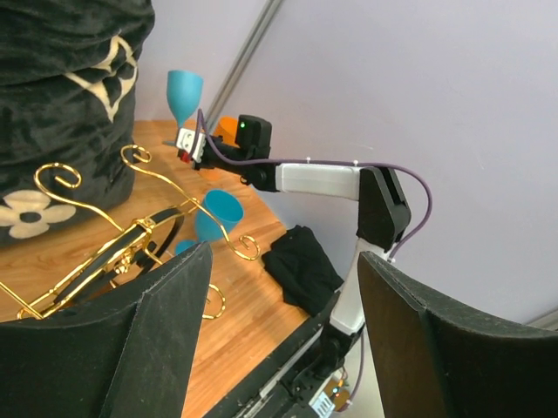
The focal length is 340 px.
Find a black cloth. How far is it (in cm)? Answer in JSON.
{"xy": [297, 261], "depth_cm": 88.8}
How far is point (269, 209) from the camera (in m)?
1.02
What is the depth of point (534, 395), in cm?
4.8
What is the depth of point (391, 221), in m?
0.52
